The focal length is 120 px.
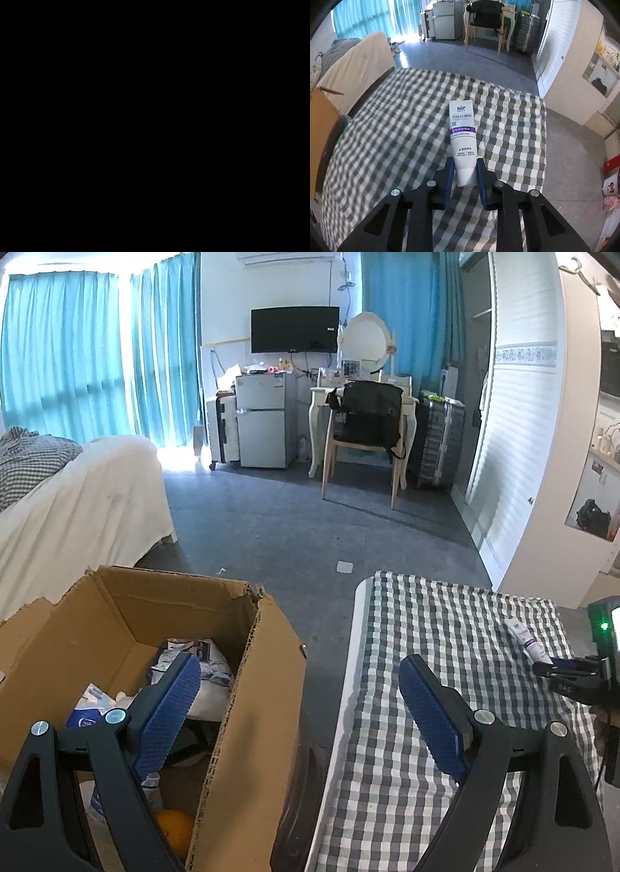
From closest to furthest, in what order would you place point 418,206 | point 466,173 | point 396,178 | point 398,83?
point 418,206 < point 466,173 < point 396,178 < point 398,83

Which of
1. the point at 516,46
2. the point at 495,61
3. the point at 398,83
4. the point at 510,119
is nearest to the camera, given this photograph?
the point at 510,119

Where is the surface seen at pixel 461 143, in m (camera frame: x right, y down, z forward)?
(-0.003, 0.013, 0.120)

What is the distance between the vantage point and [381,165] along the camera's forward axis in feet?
0.461

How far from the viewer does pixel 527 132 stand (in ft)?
0.535

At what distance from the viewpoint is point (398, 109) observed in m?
0.192

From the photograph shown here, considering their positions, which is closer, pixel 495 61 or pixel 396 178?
pixel 396 178

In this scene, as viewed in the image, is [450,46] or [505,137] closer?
[505,137]

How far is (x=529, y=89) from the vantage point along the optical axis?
40.08 inches

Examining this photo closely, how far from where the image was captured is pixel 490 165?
14.4 centimetres

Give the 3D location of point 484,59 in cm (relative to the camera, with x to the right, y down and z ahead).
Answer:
(23.4, -87.7, 128.3)

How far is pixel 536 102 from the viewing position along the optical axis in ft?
0.609

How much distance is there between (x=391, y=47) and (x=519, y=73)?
2.397 m

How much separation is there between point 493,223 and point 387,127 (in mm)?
212

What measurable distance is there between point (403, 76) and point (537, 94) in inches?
45.49

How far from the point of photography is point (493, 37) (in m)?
1.696

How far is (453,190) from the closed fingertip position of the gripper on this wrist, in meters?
0.038

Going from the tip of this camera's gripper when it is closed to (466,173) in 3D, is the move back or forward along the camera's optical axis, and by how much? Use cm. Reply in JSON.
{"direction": "back", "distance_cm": 2.1}

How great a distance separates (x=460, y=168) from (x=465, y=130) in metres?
0.040

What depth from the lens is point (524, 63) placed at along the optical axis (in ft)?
4.316

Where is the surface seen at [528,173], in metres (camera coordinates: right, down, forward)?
(0.083, 0.056, 0.132)

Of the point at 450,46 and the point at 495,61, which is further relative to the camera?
the point at 450,46

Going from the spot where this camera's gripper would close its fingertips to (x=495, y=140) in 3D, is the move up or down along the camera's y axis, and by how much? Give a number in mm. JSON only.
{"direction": "up", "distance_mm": 23}

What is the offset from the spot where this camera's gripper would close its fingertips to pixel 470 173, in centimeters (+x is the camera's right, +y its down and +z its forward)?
(0.4, 0.4, -2.1)

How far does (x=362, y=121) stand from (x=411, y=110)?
12.4 cm

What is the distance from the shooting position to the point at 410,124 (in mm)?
176

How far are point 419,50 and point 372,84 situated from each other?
100.7cm
